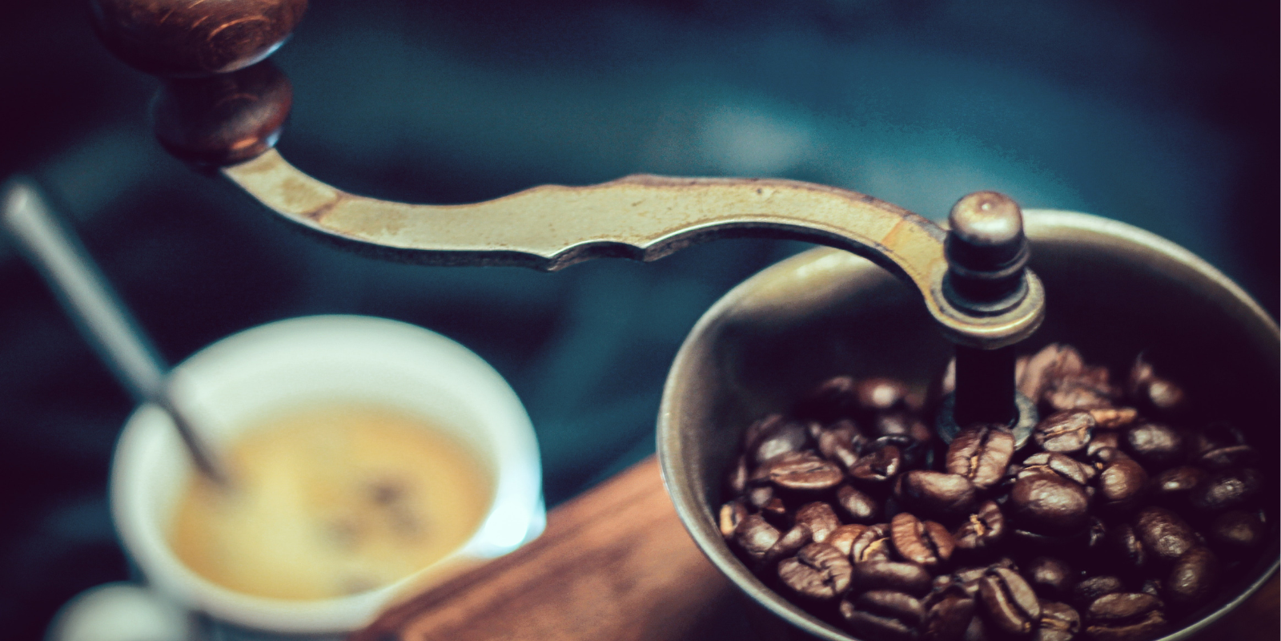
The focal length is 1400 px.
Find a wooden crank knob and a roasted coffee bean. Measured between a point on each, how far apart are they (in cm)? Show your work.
Wooden crank knob: pixel (223, 114), depth ~ 18.8 cm
Roasted coffee bean: pixel (1048, 504), depth ~ 17.4 cm
Offset across the image ~ 11.8 cm
Depth offset = 18.8 - 17.4 = 1.4 cm
Total distance = sqrt(offset across the image**2 + depth offset**2) = sqrt(11.8**2 + 1.4**2) = 11.9 cm
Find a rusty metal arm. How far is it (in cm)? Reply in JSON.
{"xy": [638, 227], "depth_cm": 18.0}
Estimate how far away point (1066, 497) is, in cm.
17.4
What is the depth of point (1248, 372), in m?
0.188
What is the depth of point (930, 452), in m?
0.197
